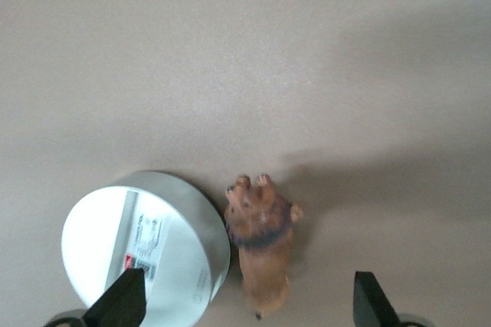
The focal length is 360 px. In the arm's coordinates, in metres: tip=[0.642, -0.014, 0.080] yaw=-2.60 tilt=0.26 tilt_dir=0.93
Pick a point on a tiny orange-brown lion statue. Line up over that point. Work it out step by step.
Tiny orange-brown lion statue: at (260, 217)
Going straight down, the gripper lands at: (265, 263)
Gap right in the picture ~ 0.000 m
Gap up in the picture ~ 0.029 m
Picture right, in the arm's axes = (cos(yaw), sin(yaw)) = (cos(-2.60), sin(-2.60)) = (-0.857, -0.516)
Picture up, in the arm's axes = (-sin(yaw), cos(yaw)) = (0.516, -0.857)
Move = gap right * picture right + gap up * picture up = 0.000 * (-0.857, -0.516) + 0.029 * (0.516, -0.857) = (0.015, -0.025) m
Target = tip + move = (0.642, -0.014) + (0.015, -0.025) = (0.657, -0.039) m
Length of the move = sqrt(0.015**2 + (-0.025)**2) = 0.029 m
Already lined up (within 0.02 m)? 0.029 >= 0.02, so no
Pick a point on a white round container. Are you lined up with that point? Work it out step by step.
White round container: at (150, 222)
Going straight down, the gripper lands at: (265, 263)
Gap right in the picture ~ -0.089 m
Gap up in the picture ~ 0.006 m
Picture right, in the arm's axes = (cos(yaw), sin(yaw)) = (cos(-2.60), sin(-2.60)) = (-0.857, -0.516)
Picture up, in the arm's axes = (-sin(yaw), cos(yaw)) = (0.516, -0.857)
Move = gap right * picture right + gap up * picture up = -0.089 * (-0.857, -0.516) + 0.006 * (0.516, -0.857) = (0.079, 0.041) m
Target = tip + move = (0.642, -0.014) + (0.079, 0.041) = (0.721, 0.027) m
Length of the move = sqrt(0.079**2 + 0.041**2) = 0.089 m
Lined up (within 0.02 m)? 0.089 >= 0.02, so no
